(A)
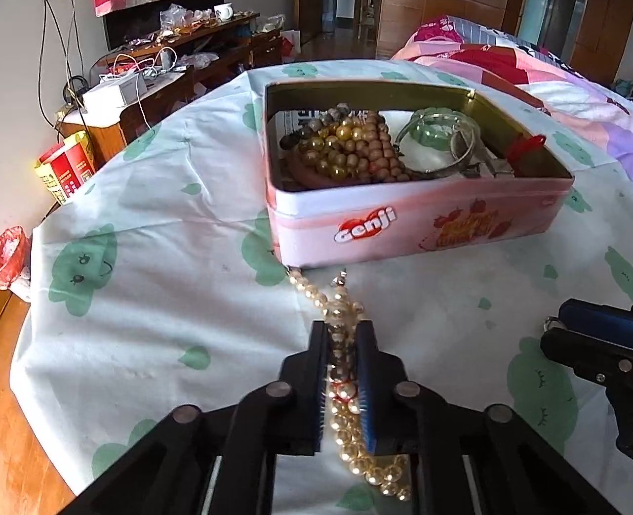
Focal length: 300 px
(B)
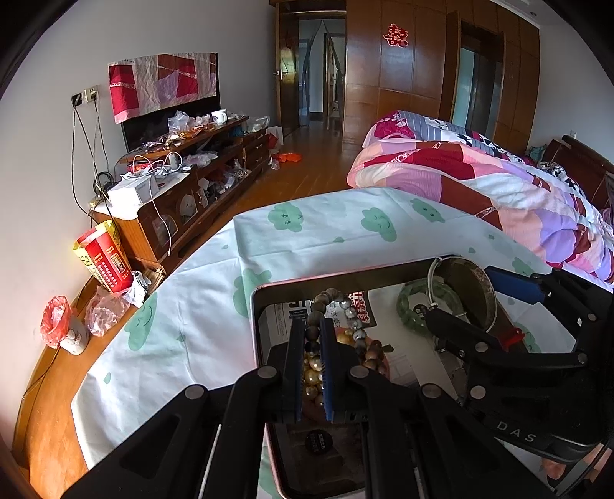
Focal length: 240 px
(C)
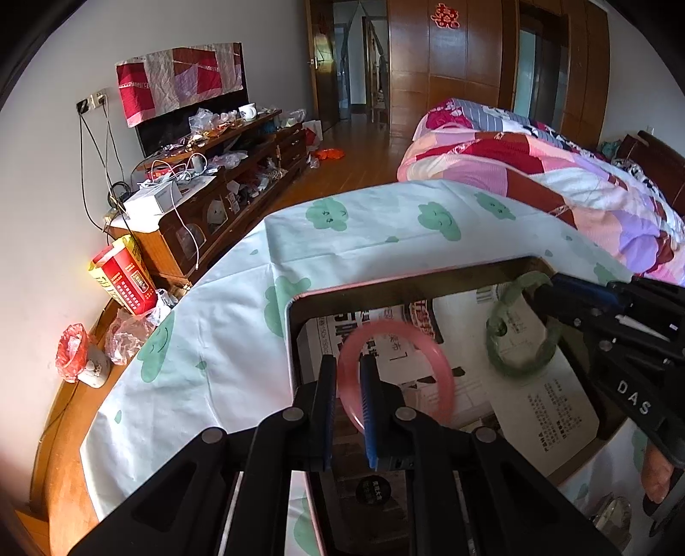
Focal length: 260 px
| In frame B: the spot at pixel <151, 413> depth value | 116 mm |
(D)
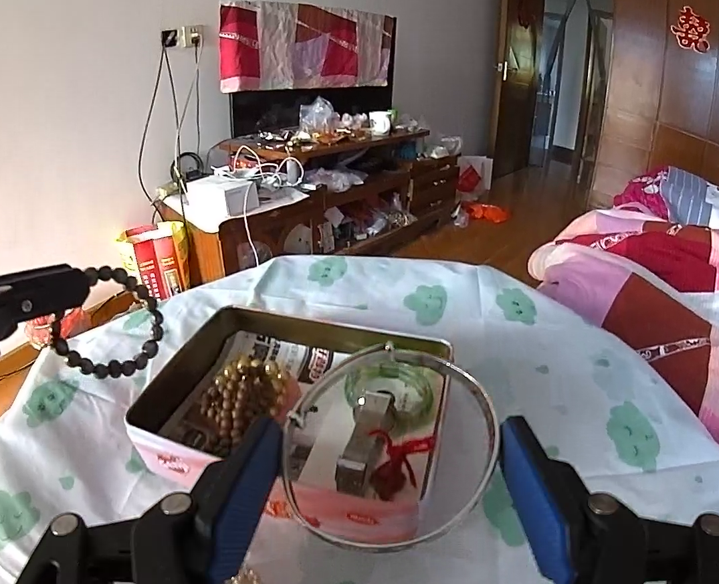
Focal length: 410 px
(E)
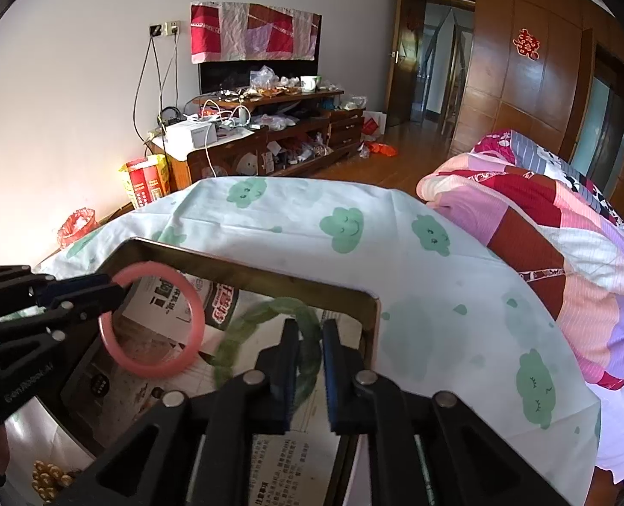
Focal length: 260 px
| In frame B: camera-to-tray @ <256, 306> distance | 166 mm |
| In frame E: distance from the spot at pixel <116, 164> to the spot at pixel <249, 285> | 1373 mm |
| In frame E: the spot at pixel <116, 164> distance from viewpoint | 1022 mm |
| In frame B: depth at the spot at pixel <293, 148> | 2518 mm |
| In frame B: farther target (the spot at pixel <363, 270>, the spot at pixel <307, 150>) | The spot at pixel <307, 150> |
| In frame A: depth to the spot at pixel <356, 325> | 111 mm |
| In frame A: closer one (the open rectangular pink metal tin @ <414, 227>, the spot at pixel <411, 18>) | The open rectangular pink metal tin @ <414, 227> |
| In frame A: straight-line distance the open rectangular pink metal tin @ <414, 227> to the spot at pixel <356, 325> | 62 mm |
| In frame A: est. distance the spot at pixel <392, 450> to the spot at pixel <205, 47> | 1793 mm |
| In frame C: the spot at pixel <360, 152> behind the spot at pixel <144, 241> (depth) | 1374 mm |
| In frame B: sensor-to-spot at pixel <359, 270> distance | 183 mm |
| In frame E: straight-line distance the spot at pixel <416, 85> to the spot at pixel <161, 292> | 4084 mm |
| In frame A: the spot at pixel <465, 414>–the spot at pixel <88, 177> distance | 1298 mm |
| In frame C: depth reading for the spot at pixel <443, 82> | 1922 mm |
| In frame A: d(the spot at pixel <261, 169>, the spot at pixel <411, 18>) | 3077 mm |
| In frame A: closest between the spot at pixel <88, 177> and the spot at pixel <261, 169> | The spot at pixel <261, 169> |
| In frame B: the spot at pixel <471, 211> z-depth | 456 mm |
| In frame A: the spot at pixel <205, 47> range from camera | 1269 mm |
